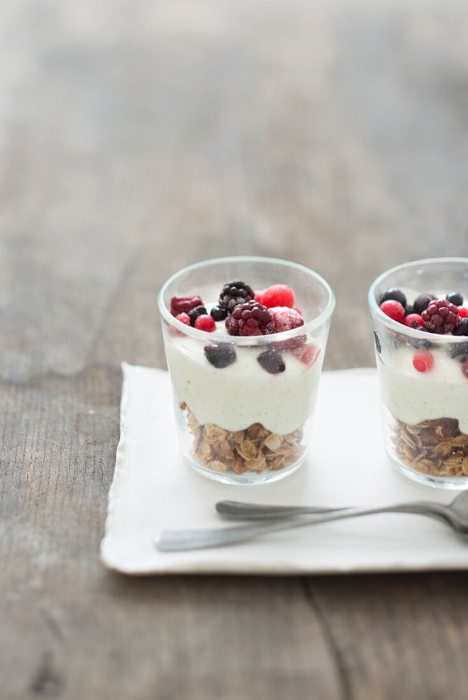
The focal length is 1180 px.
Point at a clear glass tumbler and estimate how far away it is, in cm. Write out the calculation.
Pixel: (242, 389)
Edge pixels: (240, 482), (251, 257)
Size in the image = √((251 − 240)² + (482 − 257)²) = 225 px
True size ≈ 10.3 cm
Depth = focal length × true size / size in the image = 1180 × 10.3 / 225 = 54.0 cm
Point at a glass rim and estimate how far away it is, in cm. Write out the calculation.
Pixel: (251, 338)
Edge pixels: (158, 303), (334, 303)
Size in the image = 334 − 158 = 176 px
True size ≈ 7.9 cm
Depth = focal length × true size / size in the image = 1180 × 7.9 / 176 = 53.0 cm
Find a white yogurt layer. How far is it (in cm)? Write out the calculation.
Pixel: (243, 387)
Edge pixels: (170, 372), (314, 403)
Size in the image = √((314 − 170)² + (403 − 372)²) = 147 px
True size ≈ 6.6 cm
Depth = focal length × true size / size in the image = 1180 × 6.6 / 147 = 53.0 cm
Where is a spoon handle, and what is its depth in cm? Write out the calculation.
Pixel: (274, 526)
Edge pixels: (156, 543), (442, 508)
Size in the image = √((442 − 156)² + (543 − 508)²) = 288 px
True size ≈ 12.1 cm
Depth = focal length × true size / size in the image = 1180 × 12.1 / 288 = 49.6 cm
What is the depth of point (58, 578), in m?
0.483
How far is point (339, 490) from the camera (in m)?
0.534
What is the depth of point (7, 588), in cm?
47.8
